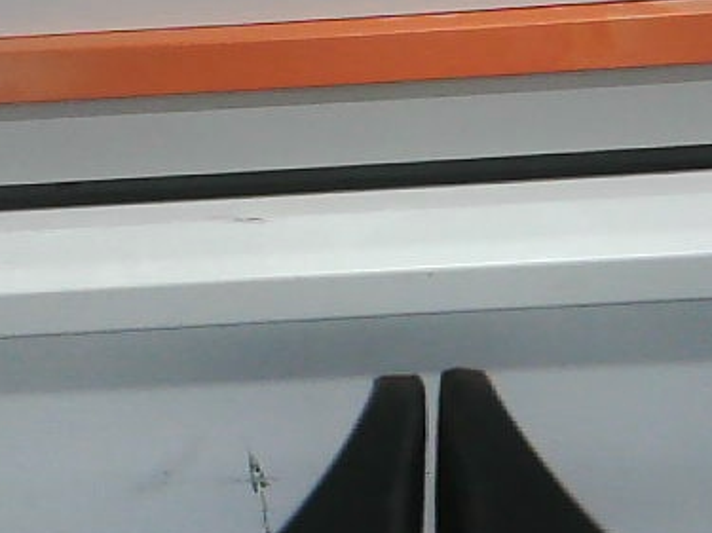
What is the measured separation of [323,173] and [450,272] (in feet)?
0.292

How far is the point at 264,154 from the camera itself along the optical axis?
0.409 meters

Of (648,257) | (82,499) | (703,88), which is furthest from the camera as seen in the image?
(82,499)

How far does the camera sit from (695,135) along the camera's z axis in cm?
39.6

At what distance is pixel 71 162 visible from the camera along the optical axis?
0.414 m

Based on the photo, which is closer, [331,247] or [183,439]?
[331,247]

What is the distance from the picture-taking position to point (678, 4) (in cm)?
36.5

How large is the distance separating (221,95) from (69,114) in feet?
0.207

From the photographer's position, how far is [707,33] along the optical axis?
0.359m

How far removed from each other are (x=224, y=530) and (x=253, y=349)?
96mm

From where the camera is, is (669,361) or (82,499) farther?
(82,499)

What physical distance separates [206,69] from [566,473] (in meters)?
0.228

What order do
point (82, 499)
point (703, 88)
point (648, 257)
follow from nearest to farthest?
point (648, 257) < point (703, 88) < point (82, 499)

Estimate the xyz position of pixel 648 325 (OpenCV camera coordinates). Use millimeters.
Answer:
(117, 24, 374)

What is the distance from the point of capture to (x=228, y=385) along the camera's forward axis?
399mm

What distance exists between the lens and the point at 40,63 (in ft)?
1.239

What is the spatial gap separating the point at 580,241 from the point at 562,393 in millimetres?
68

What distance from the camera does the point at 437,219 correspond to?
385 mm

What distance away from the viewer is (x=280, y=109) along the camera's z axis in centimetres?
39.4

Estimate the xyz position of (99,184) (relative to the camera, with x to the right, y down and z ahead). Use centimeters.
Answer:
(-11.2, -3.6, 42.3)

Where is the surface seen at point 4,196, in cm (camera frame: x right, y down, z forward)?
(-15.3, -3.1, 42.7)

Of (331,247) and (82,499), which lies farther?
(82,499)

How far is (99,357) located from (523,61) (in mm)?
207
